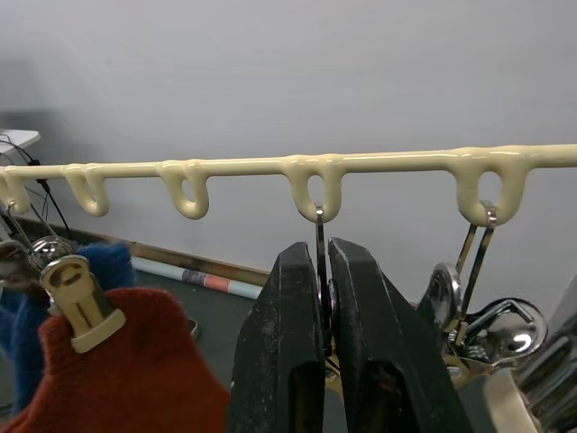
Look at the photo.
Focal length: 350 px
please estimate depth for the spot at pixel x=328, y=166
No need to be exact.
about 107 mm
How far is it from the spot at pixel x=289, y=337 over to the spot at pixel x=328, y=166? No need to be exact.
about 58 mm
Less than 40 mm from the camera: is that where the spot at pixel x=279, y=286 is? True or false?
false
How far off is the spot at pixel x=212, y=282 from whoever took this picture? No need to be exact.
about 1148 mm
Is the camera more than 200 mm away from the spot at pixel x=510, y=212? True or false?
false
